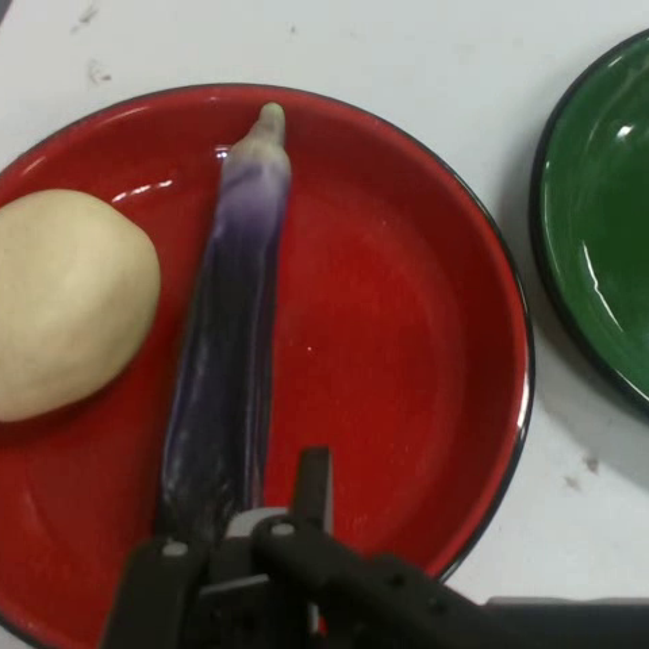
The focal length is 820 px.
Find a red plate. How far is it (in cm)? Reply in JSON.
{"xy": [403, 337], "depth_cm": 34.8}
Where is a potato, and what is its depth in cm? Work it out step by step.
Location: (52, 284)
Endpoints: (50, 189), (50, 410)
Span in the image = 410 - 189 = 221 px
True span ≈ 8.3 cm
Depth = focal length × true span / span in the image = 820 × 8.3 / 221 = 30.8 cm
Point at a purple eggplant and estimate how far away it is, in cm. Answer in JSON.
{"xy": [214, 460], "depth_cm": 29.0}
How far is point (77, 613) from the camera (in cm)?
28.8
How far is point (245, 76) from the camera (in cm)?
40.1
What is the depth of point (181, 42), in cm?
40.8
